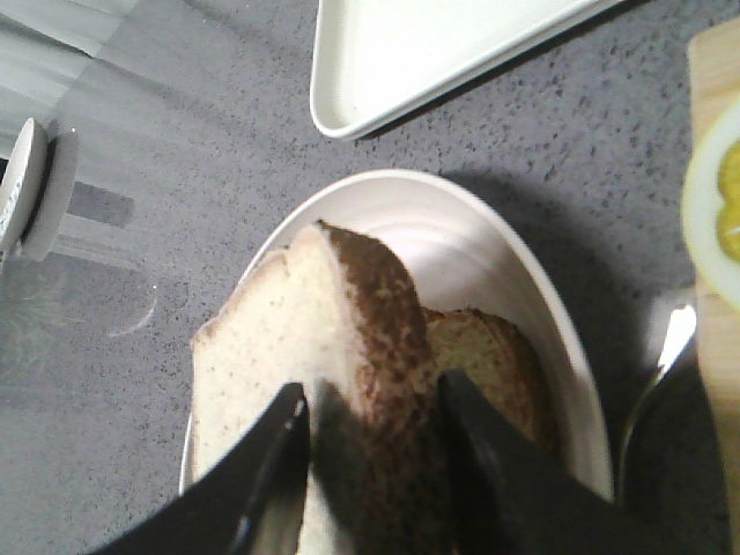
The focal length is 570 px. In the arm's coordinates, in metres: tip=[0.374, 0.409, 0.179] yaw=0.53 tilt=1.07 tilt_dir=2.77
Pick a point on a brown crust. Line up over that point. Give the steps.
Brown crust: pixel (382, 348)
Where the gripper would land: (381, 420)
Offset right in the picture: about 0.011 m
Offset up in the picture: about 0.011 m
Picture right, in the arm's axes = (cos(yaw), sin(yaw)) = (cos(0.53), sin(0.53)) = (0.863, 0.506)
Picture up, in the arm's axes = (-sin(yaw), cos(yaw)) = (-0.506, 0.863)
Move = offset right * picture right + offset up * picture up = 0.011 * (0.863, 0.506) + 0.011 * (-0.506, 0.863) = (0.004, 0.015) m
Target = tip + move = (0.374, 0.409) + (0.004, 0.015) = (0.378, 0.424) m
Distance to move = sqrt(0.004^2 + 0.015^2) = 0.016 m
Already lined up (within 0.02 m)? 0.016 < 0.02, so yes
